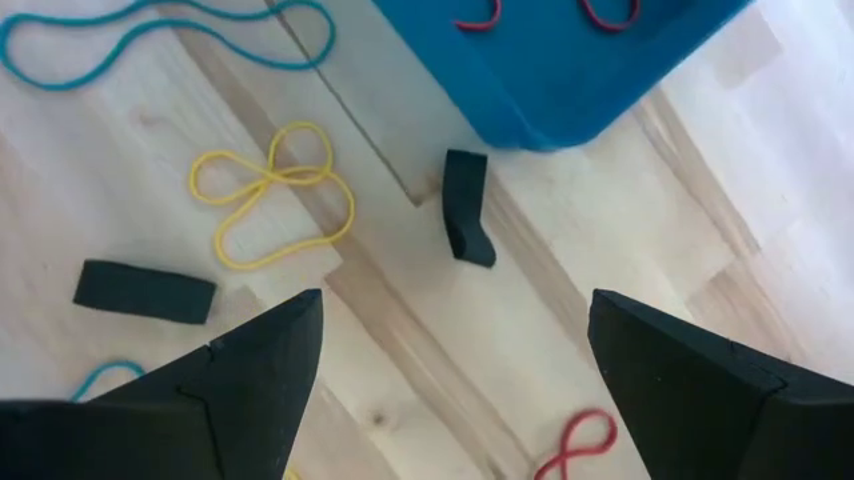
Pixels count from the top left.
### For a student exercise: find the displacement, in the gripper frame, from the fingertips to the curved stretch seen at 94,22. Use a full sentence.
The displacement from the fingertips to the curved stretch seen at 94,22 in the end-effector frame is 6.4 inches left, 3.2 inches up and 4.9 inches forward.

